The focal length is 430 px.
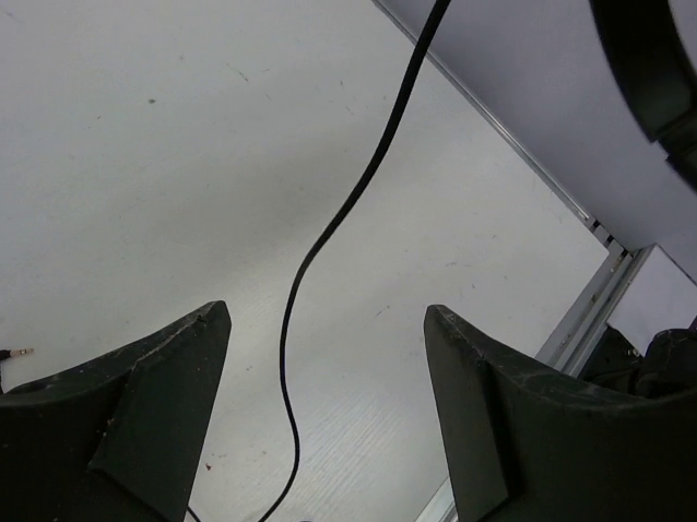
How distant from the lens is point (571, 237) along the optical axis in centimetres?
59.1

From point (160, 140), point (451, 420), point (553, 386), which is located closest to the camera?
point (553, 386)

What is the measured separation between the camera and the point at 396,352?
1.415ft

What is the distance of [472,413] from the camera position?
0.318ft

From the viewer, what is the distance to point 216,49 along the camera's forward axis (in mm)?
505

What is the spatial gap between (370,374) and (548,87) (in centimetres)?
48.9

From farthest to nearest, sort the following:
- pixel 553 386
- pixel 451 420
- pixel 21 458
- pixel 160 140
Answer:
pixel 160 140 → pixel 451 420 → pixel 553 386 → pixel 21 458

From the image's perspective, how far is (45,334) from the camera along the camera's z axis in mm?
331

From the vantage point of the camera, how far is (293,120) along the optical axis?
0.503 m

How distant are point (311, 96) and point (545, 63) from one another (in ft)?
1.110

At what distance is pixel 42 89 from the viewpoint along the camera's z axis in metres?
0.410

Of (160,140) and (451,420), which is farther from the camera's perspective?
(160,140)

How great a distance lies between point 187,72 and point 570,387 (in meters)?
0.514

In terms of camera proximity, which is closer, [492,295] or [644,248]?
[492,295]

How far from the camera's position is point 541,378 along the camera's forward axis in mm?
82

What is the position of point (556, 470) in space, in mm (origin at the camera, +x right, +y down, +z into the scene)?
(29, 30, 60)

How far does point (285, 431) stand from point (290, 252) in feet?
0.558

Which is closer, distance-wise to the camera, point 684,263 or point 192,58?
point 192,58

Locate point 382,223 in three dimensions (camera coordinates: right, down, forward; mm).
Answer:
(39, -43, 489)

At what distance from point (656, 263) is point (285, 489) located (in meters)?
0.601

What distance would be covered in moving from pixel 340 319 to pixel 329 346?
3.0cm

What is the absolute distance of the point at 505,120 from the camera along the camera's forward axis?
67.9 centimetres

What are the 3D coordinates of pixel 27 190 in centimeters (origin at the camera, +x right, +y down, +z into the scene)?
(-28.2, -6.2, 36.8)
